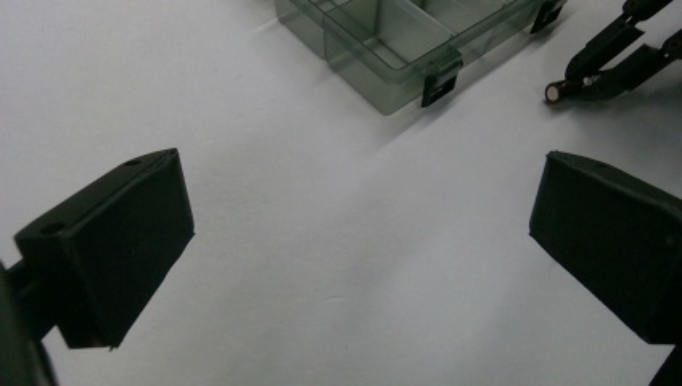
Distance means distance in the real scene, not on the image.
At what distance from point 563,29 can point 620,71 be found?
0.080 meters

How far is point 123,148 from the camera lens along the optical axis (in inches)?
8.26

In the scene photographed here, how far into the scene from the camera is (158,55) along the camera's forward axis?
0.248 m

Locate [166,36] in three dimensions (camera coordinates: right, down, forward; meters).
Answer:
(-0.130, -0.117, 0.257)

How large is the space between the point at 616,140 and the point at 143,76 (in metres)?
0.318

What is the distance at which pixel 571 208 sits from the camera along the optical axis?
0.077 m

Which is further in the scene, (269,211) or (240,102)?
(240,102)

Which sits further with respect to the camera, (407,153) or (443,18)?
(443,18)

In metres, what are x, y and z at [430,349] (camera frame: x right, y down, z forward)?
(0.042, 0.074, 0.163)

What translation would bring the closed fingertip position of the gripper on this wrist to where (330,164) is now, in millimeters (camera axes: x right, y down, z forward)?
(-11, -12, 102)

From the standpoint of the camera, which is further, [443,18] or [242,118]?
[443,18]

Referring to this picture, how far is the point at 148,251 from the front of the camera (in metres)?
0.075

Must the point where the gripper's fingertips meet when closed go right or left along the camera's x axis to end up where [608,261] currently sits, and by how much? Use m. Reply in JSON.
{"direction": "right", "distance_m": 0.049}

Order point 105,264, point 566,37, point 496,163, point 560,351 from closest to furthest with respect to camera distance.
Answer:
point 105,264, point 560,351, point 496,163, point 566,37

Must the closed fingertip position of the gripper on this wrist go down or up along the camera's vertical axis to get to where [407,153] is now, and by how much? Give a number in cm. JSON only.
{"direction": "up", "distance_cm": 2.0}

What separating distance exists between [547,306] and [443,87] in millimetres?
138

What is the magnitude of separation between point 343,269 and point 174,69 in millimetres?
182

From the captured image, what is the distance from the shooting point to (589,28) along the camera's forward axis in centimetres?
27.5

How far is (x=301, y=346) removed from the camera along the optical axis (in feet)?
0.532

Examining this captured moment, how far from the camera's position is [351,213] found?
0.195 m

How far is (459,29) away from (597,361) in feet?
0.749

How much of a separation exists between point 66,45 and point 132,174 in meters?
0.254

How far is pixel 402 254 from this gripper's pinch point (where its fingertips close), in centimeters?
9.0

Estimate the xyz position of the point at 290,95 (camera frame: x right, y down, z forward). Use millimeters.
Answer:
(-34, -65, 234)

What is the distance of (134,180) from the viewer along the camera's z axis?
0.072m

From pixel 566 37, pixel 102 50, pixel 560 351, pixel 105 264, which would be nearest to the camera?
pixel 105 264

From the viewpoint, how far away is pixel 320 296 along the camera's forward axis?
0.568 feet
